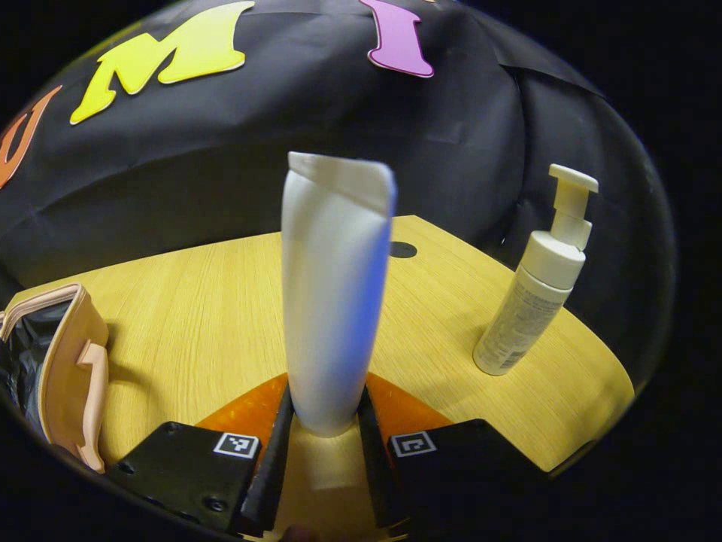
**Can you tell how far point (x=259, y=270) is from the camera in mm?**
282 mm.

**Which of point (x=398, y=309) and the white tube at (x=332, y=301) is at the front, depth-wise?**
The white tube at (x=332, y=301).

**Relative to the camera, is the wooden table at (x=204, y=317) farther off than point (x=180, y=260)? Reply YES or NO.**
NO.

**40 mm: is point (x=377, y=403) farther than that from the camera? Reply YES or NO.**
YES.

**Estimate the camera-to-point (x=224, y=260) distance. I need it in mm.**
300 mm.

